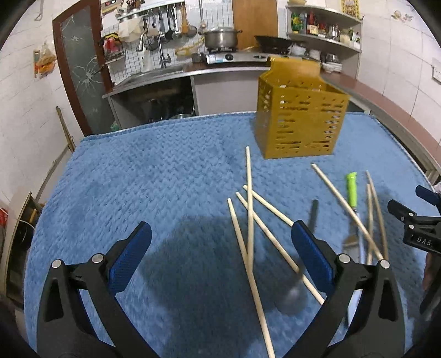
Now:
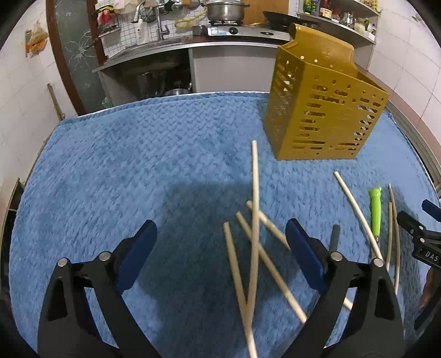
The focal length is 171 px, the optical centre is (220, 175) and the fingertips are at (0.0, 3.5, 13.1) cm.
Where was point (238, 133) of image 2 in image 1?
[235, 142]
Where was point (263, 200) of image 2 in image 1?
[255, 184]
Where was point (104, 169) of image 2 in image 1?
[133, 171]
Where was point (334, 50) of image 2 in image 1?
[304, 70]
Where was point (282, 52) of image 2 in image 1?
[261, 80]
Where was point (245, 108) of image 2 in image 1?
[241, 124]
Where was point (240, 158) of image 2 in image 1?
[238, 159]
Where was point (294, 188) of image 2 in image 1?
[278, 176]
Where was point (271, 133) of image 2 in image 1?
[259, 140]
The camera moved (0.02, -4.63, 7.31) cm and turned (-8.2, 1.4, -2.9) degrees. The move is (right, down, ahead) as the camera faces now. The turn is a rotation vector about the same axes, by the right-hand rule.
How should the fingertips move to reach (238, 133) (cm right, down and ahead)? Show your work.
Same point in image 1: (235, 142)
Lens distortion: small
Without the rotation = (235, 142) rotated by (8.2, -1.4, 2.9) degrees = (234, 117)
Disparity in y = 117 - 133 = -16 px
Pixels from centre = 117 - 175 = -58 px
Depth = (focal length * move down - pixels from centre * move ahead) / disparity = (171 * (-4.63) - (-58) * 7.31) / (-16) = (-791.73 - (-423.98)) / (-16) = -367.75 / (-16) = 23.0 cm
Right of the camera ≈ 2.5 cm
Down from the camera ≈ -5.8 cm
From the fingertips = (right, down, depth) - fingertips = (2.5, -5.8, 23.0) - (0.0, 3.5, 13.1) = (2.5, -9.3, 9.9) cm
Would closing now pinch that exact spot? no
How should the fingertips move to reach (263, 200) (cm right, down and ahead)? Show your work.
Same point in image 1: (255, 184)
Lens distortion: small
Without the rotation = (255, 184) rotated by (8.2, -1.4, 2.9) degrees = (251, 161)
Disparity in y = 161 - 200 = -39 px
Pixels from centre = 161 - 175 = -14 px
Depth = (focal length * move down - pixels from centre * move ahead) / disparity = (171 * (-4.63) - (-14) * 7.31) / (-39) = (-791.73 - (-102.34)) / (-39) = -689.39 / (-39) = 17.7 cm
Right of the camera ≈ 4.7 cm
Down from the camera ≈ 2.6 cm
From the fingertips = (right, down, depth) - fingertips = (4.7, 2.6, 17.7) - (0.0, 3.5, 13.1) = (4.7, -0.9, 4.6) cm
Would closing now pinch that exact spot? no
